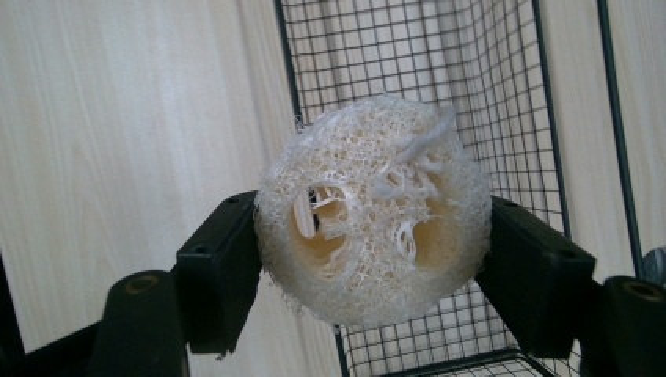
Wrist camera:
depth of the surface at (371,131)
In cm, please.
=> The surface at (371,131) sits about 7.9 centimetres away.
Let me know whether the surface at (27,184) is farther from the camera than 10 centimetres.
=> yes
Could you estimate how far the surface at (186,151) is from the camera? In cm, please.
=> About 26.2 centimetres from the camera.
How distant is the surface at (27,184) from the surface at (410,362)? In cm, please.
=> The distance is about 33.0 centimetres.
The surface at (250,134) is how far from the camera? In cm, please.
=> Maybe 26.4 centimetres.
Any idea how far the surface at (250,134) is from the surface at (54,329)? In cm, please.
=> Around 21.3 centimetres.
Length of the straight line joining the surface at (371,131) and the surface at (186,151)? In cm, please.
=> They're about 22.0 centimetres apart.
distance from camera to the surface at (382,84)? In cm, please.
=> Around 26.8 centimetres.
